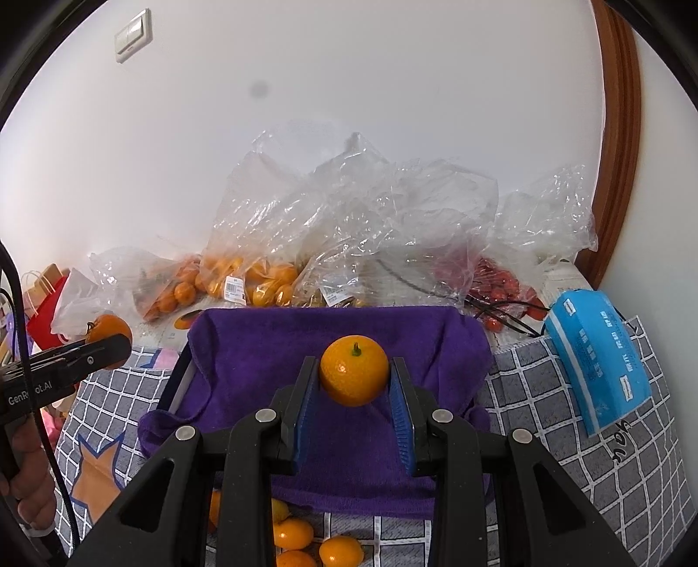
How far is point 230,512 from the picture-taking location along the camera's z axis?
0.039m

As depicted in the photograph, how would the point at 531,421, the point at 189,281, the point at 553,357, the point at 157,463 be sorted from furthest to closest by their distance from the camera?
the point at 189,281 → the point at 553,357 → the point at 531,421 → the point at 157,463

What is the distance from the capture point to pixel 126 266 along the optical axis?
0.285m

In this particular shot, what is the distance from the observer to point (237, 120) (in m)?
0.300

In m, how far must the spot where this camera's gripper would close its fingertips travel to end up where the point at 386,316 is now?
0.170

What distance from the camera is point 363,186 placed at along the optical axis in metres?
0.263

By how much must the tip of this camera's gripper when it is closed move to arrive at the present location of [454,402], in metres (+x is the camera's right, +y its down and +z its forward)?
(0.089, 0.059, 0.089)

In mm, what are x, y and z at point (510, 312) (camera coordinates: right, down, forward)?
(192, 19, 293)

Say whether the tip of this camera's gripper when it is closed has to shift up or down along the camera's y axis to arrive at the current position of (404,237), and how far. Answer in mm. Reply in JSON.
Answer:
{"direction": "up", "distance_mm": 97}

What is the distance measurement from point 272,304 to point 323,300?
0.074 metres

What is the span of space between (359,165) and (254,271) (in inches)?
8.10

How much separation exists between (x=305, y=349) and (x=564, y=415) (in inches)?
11.70

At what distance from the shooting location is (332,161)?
33.5cm

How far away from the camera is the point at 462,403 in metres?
0.211

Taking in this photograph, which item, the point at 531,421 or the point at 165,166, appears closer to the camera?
the point at 531,421

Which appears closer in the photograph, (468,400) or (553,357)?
(468,400)

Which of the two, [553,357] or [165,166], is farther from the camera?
[165,166]

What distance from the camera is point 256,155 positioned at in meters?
0.251

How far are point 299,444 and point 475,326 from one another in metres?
0.245

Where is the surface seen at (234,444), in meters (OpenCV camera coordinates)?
(-0.033, 0.040, 0.060)

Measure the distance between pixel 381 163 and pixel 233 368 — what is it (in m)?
0.314

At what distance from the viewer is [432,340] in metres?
0.276

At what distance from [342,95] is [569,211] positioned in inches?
13.34

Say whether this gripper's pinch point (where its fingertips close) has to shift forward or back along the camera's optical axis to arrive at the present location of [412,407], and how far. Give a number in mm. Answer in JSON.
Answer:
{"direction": "back", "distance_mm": 48}

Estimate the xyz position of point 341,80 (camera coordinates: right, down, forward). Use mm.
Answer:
(-17, -282, 268)

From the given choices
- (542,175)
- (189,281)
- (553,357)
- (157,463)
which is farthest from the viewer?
(189,281)

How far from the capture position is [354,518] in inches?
6.62
